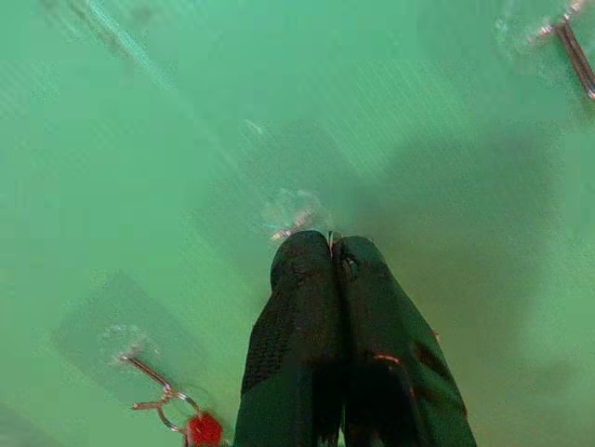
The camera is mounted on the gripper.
the red tag depth (from camera) (centimeters) = 16.0
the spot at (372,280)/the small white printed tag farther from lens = small white printed tag not visible
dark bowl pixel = dark bowl not visible
